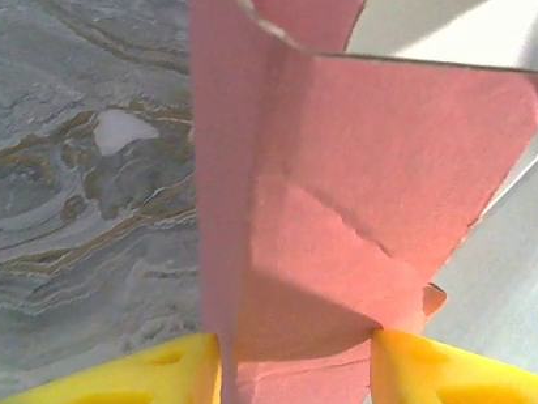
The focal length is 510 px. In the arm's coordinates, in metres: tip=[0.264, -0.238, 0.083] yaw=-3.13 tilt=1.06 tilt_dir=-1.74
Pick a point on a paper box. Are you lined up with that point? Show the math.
Paper box: pixel (367, 103)
Going straight down, the gripper lands at: (293, 359)
Error right in the picture: about -0.010 m (measured in the arm's xy plane; from this camera angle, the point appears right of the landing spot)
Error up in the picture: about 0.012 m
Picture right, in the arm's axes = (cos(yaw), sin(yaw)) = (cos(-3.13), sin(-3.13)) = (-1.000, -0.012)
Picture up, in the arm's axes = (-sin(yaw), cos(yaw)) = (0.012, -1.000)
Move = error right * picture right + error up * picture up = -0.010 * (-1.000, -0.012) + 0.012 * (0.012, -1.000) = (0.010, -0.012) m
New position = tip + move = (0.264, -0.238) + (0.010, -0.012) = (0.274, -0.250) m
Length of the move = sqrt(0.010^2 + (-0.012)^2) = 0.016 m
Lined up (within 0.02 m)? 0.016 < 0.02, so yes
